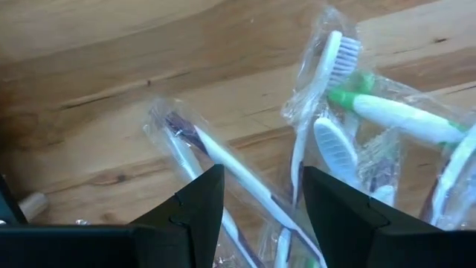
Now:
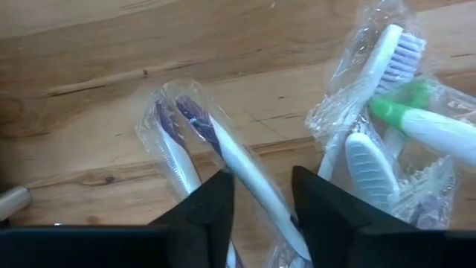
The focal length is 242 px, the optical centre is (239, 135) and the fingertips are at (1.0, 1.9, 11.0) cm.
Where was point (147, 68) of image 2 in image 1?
[150, 79]
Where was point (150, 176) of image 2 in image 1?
[158, 172]
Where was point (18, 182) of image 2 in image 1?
[36, 188]
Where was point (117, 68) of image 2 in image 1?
[124, 80]
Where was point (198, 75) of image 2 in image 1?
[194, 81]
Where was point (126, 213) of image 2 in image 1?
[138, 207]
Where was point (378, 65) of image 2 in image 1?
[328, 63]
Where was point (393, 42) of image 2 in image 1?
[336, 45]
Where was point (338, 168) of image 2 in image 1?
[308, 146]
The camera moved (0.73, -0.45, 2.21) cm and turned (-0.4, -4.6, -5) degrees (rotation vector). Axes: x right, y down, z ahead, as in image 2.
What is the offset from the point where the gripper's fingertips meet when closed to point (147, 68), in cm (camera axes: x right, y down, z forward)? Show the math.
In image 1: (150, 79)
Lens distortion: small
Without the rotation = (150, 79) rotated by (0.4, 4.6, 5) degrees = (176, 72)
Disparity in x = 176 - 147 = 29 px
Pixels from centre = 176 - 239 = -63 px
Depth = (focal length · move right - pixels from centre · move ahead) / disparity = (242 · 0.73 - (-63) · 2.21) / 29 = (176.66 - (-139.23)) / 29 = 315.89 / 29 = 10.9 cm
Right of the camera = (x - centre x) · depth / focal length = (147 - 239) · 10.9 / 242 = -4.1 cm
Down from the camera = (y - centre y) · depth / focal length = (68 - 135) · 10.9 / 242 = -3.0 cm
Offset = (right, down, depth) - fingertips = (-4.1, -3.0, 10.9) - (1.0, 1.9, 11.0) = (-5.1, -4.9, -0.1) cm
Between the fingers? no
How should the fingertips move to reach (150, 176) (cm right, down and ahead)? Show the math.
In image 1: (158, 172)
Lens distortion: small
Without the rotation = (158, 172) rotated by (0.4, 4.6, 5) degrees = (176, 163)
Disparity in x = 176 - 150 = 26 px
Pixels from centre = 176 - 239 = -63 px
Depth = (focal length · move right - pixels from centre · move ahead) / disparity = (242 · 0.73 - (-63) · 2.21) / 26 = (176.66 - (-139.23)) / 26 = 315.89 / 26 = 12.1 cm
Right of the camera = (x - centre x) · depth / focal length = (150 - 239) · 12.1 / 242 = -4.4 cm
Down from the camera = (y - centre y) · depth / focal length = (176 - 135) · 12.1 / 242 = 2.0 cm
Offset = (right, down, depth) - fingertips = (-4.4, 2.0, 12.1) - (1.0, 1.9, 11.0) = (-5.4, 0.1, 1.1) cm
Between the fingers? no
